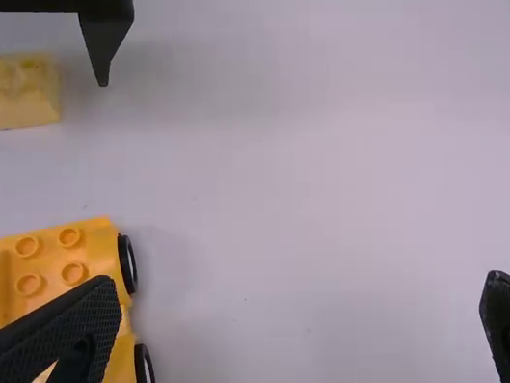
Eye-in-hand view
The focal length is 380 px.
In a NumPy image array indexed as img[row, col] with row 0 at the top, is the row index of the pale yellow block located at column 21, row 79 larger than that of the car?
no
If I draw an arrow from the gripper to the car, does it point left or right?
left
